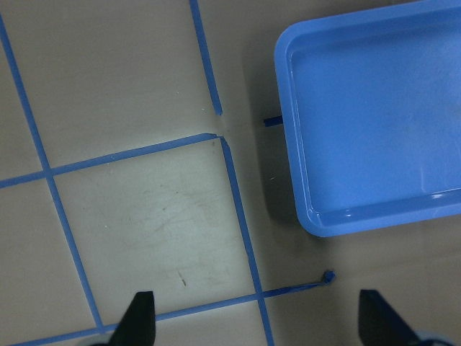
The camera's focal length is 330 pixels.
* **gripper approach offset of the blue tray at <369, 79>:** 28.4 centimeters
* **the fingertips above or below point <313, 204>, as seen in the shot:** below
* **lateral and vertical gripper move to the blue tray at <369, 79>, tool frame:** right: 15.9 centimeters / up: 14.7 centimeters
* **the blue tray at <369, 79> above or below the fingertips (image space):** above
